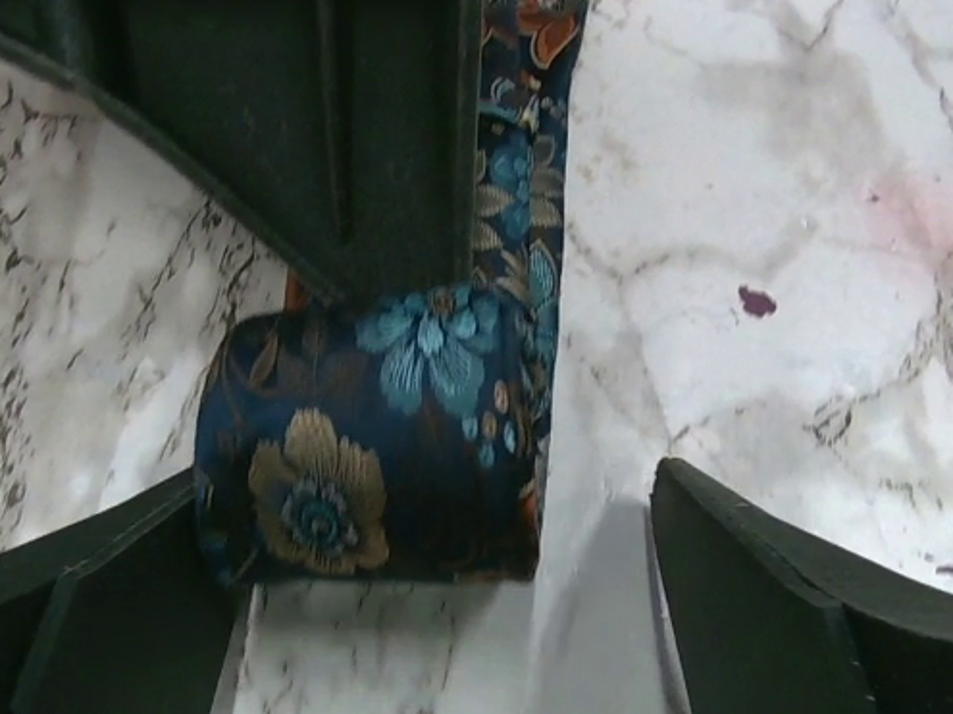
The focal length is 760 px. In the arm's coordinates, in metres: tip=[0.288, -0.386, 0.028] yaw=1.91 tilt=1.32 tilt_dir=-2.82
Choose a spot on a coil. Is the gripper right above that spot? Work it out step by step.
Coil: at (370, 437)
Going straight down, the gripper lands at: (447, 491)
Gap right in the image ≈ -0.012 m
Gap up in the image ≈ -0.008 m, after correcting for the viewing angle (in raw pixels, the point is above the landing spot)
Image right, in the arm's axes = (cos(yaw), sin(yaw)) = (cos(1.91), sin(1.91)) = (-0.333, 0.943)
Image up, in the arm's axes = (-sin(yaw), cos(yaw)) = (-0.943, -0.333)
Move = gap right · image right + gap up · image up = -0.012 · (-0.333, 0.943) + (-0.008) · (-0.943, -0.333) = (0.012, -0.009) m
Goal = tip + move = (0.288, -0.386) + (0.012, -0.009) = (0.300, -0.395) m
Distance to move = √(0.012² + (-0.009)²) = 0.015 m
Lined up (within 0.02 m)? 0.015 < 0.02, so yes
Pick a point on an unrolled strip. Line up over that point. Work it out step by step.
Unrolled strip: at (526, 106)
Going straight down, the gripper lands at: (447, 491)
Gap right in the image ≈ 0.016 m
Gap up in the image ≈ 0.087 m
Image right, in the arm's axes = (cos(yaw), sin(yaw)) = (cos(1.91), sin(1.91)) = (-0.333, 0.943)
Image up, in the arm's axes = (-sin(yaw), cos(yaw)) = (-0.943, -0.333)
Move = gap right · image right + gap up · image up = 0.016 · (-0.333, 0.943) + 0.087 · (-0.943, -0.333) = (-0.087, -0.014) m
Goal = tip + move = (0.288, -0.386) + (-0.087, -0.014) = (0.201, -0.400) m
Distance to move = √((-0.087)² + (-0.014)²) = 0.088 m
Lined up already (within 0.02 m)? 0.088 ≥ 0.02, so no
